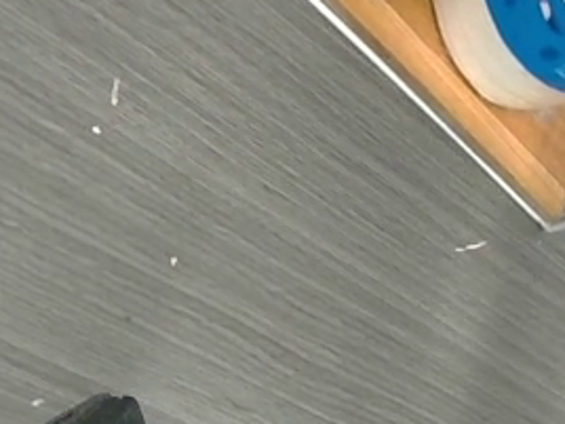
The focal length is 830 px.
deeper of point (230, 378) and point (426, 258):
Point (426, 258).
point (283, 152) camera distance:
36.6 centimetres.
point (275, 391) depth (from camera):
33.8 centimetres.
viewer distance to point (53, 410):
29.3 centimetres.
farther from lens, point (66, 313) or point (412, 353):
Point (412, 353).
